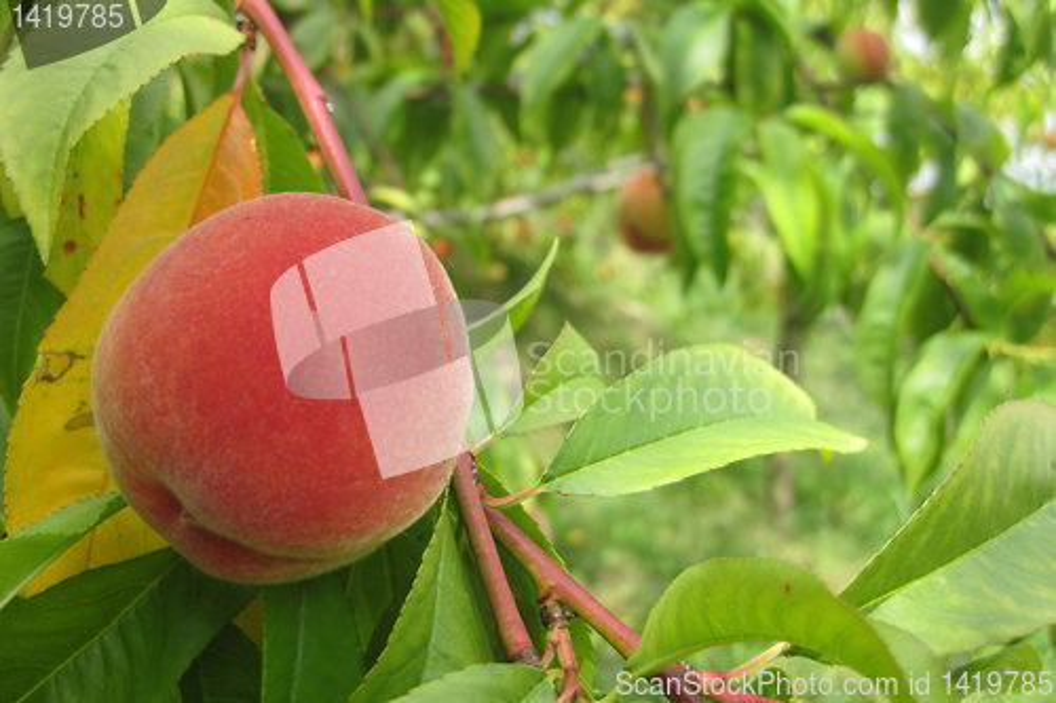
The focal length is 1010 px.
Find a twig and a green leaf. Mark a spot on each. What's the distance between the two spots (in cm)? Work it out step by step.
Twig: pixel (541, 197), depth ≈ 67.7 cm
Green leaf: pixel (687, 421), depth ≈ 20.2 cm
Difference in the image plane ≈ 11.9 cm
Depth difference = 67.7 - 20.2 = 47.5 cm
Distance = √(difference in the image plane² + depth difference²) = √(11.9² + 47.5²) = 49.0 cm
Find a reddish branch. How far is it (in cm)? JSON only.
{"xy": [493, 566], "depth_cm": 17.4}
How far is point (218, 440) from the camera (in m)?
0.158
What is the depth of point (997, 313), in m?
0.365
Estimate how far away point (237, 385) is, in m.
0.158
